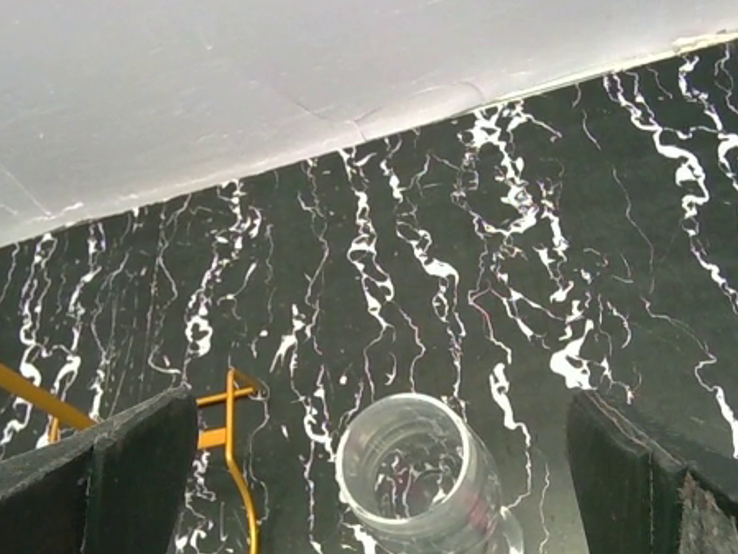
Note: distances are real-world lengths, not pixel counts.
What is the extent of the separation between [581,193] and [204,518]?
0.395m

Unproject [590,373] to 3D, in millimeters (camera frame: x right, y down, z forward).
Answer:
(158, 69, 446)

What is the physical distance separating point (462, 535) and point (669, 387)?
230 millimetres

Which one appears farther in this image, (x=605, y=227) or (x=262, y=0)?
(x=262, y=0)

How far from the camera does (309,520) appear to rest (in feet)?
1.468

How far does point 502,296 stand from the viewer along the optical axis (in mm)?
505

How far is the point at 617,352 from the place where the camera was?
17.69 inches

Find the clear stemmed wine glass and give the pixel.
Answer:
[419,484]

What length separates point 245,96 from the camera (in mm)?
632

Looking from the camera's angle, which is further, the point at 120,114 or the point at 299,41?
the point at 120,114

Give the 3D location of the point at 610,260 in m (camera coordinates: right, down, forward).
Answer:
(0.188, -0.013, 0.494)

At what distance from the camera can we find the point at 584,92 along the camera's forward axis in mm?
604

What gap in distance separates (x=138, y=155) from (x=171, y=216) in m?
0.068

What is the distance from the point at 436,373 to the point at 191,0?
14.48 inches

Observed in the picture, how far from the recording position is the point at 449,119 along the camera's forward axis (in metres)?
0.637

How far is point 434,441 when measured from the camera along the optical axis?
0.302 meters

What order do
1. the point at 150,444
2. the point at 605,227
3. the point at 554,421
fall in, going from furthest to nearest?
the point at 605,227 → the point at 554,421 → the point at 150,444

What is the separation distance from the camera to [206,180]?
0.686 m
